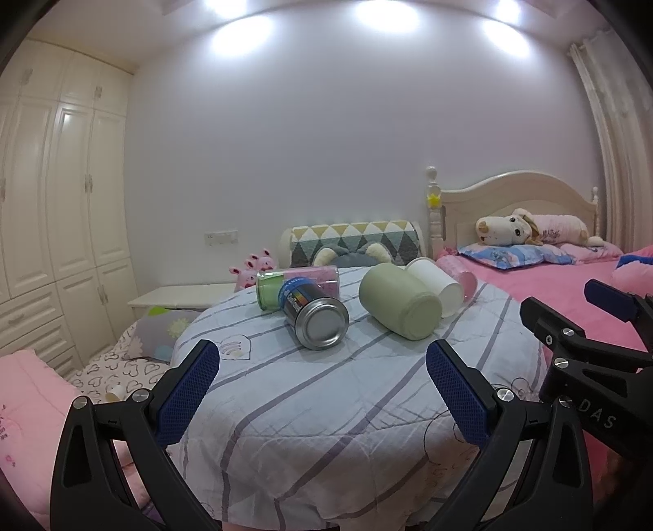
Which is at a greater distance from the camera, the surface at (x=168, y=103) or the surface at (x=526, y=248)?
surface at (x=168, y=103)

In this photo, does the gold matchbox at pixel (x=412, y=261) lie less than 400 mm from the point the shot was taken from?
gold matchbox not visible

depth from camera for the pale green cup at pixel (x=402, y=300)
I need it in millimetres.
271

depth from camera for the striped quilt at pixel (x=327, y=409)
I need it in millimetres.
179

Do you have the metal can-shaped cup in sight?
yes

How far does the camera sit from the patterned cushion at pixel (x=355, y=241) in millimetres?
1231

